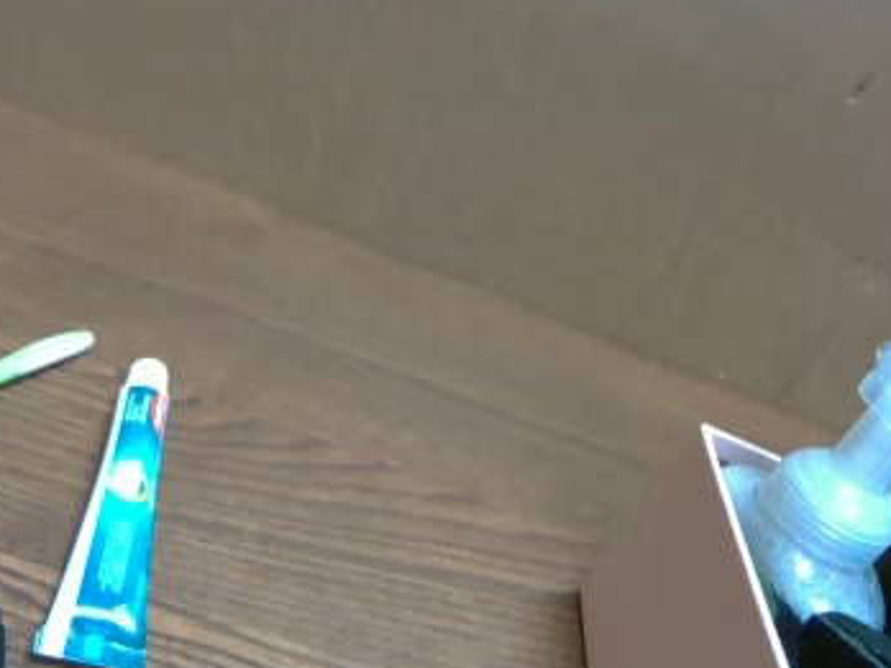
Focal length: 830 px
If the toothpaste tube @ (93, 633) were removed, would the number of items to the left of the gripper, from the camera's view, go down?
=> Yes
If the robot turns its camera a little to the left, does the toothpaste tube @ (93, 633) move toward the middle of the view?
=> Yes
